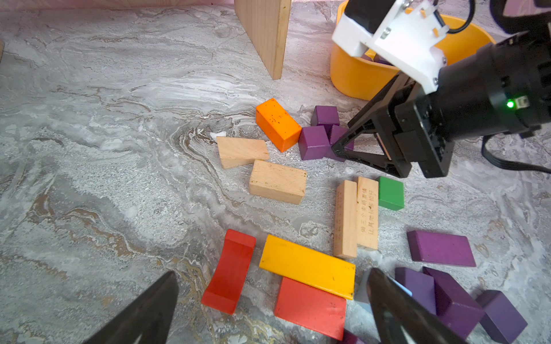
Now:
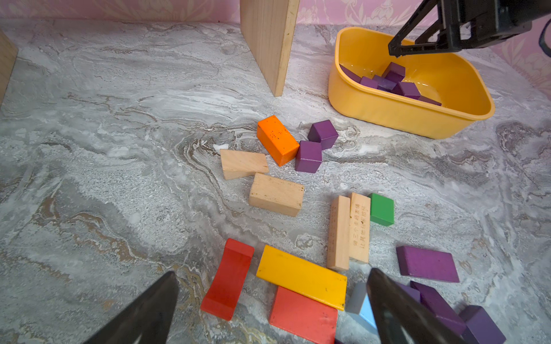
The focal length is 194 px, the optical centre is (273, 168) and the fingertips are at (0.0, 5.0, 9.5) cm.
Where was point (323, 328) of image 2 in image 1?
[331, 318]
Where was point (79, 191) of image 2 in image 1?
[72, 187]
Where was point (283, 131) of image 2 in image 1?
[283, 115]
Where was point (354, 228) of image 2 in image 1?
[362, 214]
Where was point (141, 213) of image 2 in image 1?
[138, 207]
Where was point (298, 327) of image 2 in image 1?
[304, 319]
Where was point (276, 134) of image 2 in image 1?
[276, 118]
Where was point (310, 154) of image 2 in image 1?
[313, 139]
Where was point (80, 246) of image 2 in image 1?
[77, 243]
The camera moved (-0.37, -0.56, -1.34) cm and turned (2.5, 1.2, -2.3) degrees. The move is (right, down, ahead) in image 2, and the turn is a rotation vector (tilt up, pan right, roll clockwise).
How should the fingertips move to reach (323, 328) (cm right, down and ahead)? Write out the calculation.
In image 1: (331, 318)
Lens distortion: small
Corrected for the turn = (331, 318) rotated by (-2.5, -1.2, 2.3) degrees = (322, 333)
Shift in y = 333 - 328 = 5 px, too small to triangulate
Depth by eye: about 17.7 cm
Right of the camera: about 4.6 cm
Down from the camera: about 13.7 cm
Offset = (right, down, depth) - fingertips = (4.6, 13.7, 17.7) - (0.0, 5.0, 9.5) = (4.6, 8.7, 8.2) cm
Would closing now pinch that exact spot? no
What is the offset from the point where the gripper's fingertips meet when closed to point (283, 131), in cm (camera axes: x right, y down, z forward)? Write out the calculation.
In image 1: (283, 115)
Lens distortion: small
Corrected for the turn = (283, 115) rotated by (-2.5, -1.2, 2.3) degrees = (281, 124)
Shift in y = 124 - 131 = -7 px, too small to triangulate
Depth by eye: about 26.3 cm
Right of the camera: about 1.4 cm
Down from the camera: about -4.7 cm
Offset = (right, down, depth) - fingertips = (1.4, -4.7, 26.3) - (0.0, 5.0, 9.5) = (1.4, -9.7, 16.8) cm
Would closing now pinch that exact spot? no
